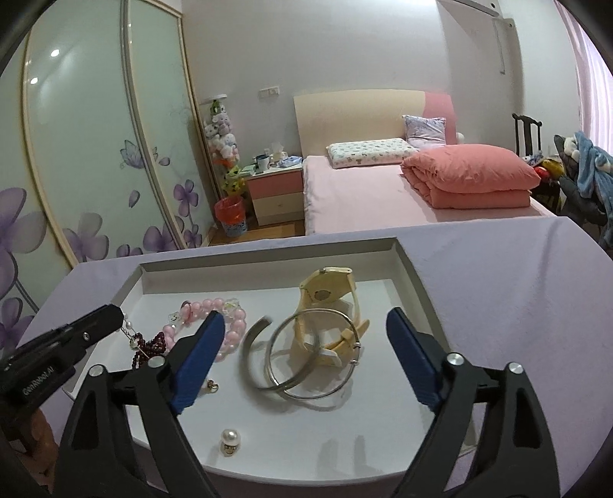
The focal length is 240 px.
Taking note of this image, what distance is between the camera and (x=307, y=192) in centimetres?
135.3

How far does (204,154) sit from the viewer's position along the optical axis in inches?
75.65

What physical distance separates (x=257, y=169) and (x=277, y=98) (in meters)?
0.672

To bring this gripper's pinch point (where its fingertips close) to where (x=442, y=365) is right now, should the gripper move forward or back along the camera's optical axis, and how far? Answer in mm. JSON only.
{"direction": "back", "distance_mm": 65}

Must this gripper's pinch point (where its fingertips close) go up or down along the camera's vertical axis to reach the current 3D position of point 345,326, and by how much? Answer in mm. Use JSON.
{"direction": "down", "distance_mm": 21}

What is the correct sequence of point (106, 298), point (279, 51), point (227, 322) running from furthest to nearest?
point (279, 51) → point (106, 298) → point (227, 322)

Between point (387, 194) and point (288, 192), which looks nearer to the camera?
point (387, 194)

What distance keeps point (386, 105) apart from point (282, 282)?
2047mm

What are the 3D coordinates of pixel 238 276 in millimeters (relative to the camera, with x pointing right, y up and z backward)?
(-76, -31, -258)

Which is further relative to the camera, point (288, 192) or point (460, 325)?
point (288, 192)

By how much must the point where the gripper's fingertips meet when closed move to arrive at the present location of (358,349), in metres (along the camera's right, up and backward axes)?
(0.040, -0.041, -0.039)

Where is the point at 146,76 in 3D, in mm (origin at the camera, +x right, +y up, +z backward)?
(-1077, 1164, -986)

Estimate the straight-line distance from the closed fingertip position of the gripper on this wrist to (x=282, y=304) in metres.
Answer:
0.102

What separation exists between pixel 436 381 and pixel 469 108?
8.761 ft

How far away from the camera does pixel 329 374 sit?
158mm

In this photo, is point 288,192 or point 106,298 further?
point 288,192

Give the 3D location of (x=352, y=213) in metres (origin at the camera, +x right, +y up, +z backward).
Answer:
(0.207, 0.161, -1.040)

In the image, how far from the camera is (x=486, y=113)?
1621 mm

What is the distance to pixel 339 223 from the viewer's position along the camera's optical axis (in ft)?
3.228

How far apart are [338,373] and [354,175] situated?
142.2 cm

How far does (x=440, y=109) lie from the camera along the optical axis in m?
1.635

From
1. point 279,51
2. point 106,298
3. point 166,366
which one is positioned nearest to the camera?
point 166,366

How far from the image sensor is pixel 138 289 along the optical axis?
10.04 inches

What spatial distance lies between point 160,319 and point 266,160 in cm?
181.2

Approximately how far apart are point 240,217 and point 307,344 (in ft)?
5.964

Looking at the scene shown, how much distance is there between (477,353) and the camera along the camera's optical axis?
141mm

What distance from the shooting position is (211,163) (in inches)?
79.36
